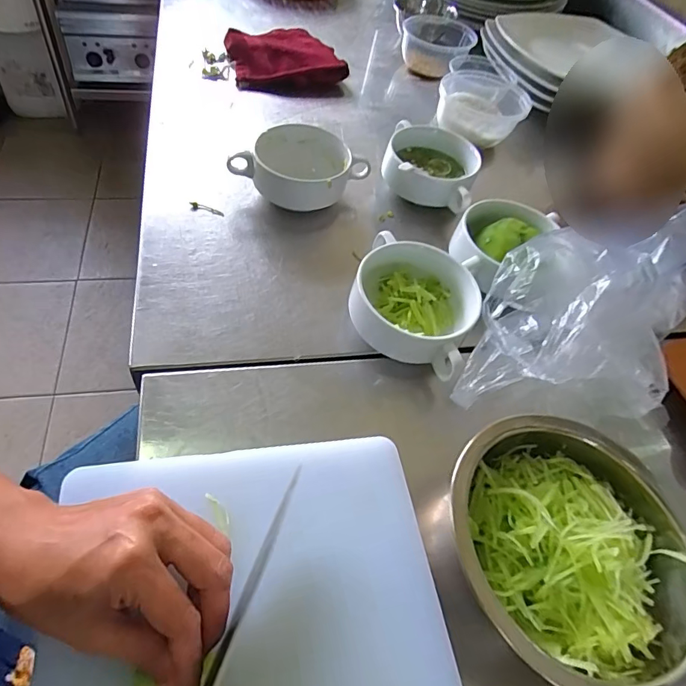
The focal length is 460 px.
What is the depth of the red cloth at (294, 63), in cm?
70.9
